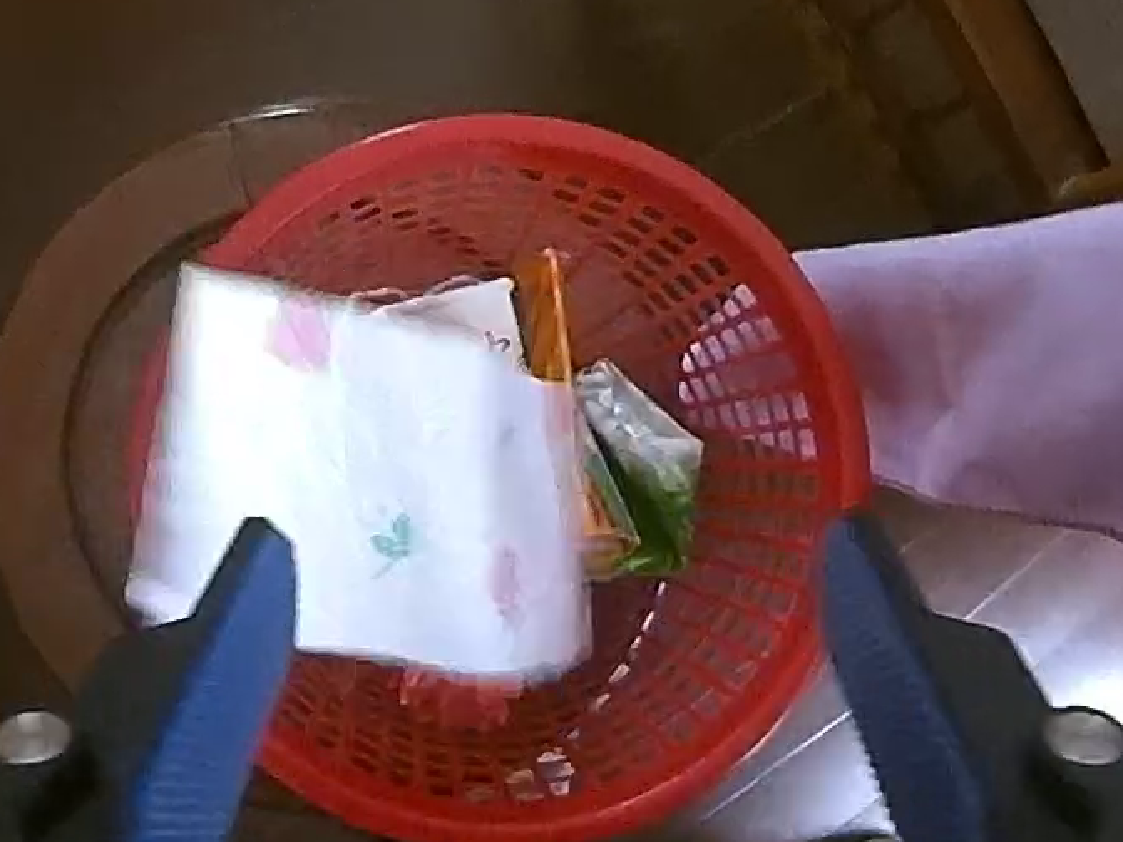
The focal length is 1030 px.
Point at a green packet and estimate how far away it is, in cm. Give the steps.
Pixel: (655, 457)
Edges: (633, 384), (668, 573)
Span in the image = sqrt((668 - 633)**2 + (573 - 384)**2) = 192 px
True span ~ 7.1 cm
Distance = focal length * true span / span in the image = 1030 * 7.1 / 192 = 38.1 cm
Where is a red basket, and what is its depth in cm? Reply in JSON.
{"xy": [683, 283], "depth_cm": 33.4}
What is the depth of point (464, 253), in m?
0.354
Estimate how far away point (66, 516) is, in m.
0.414
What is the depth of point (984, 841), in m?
0.063
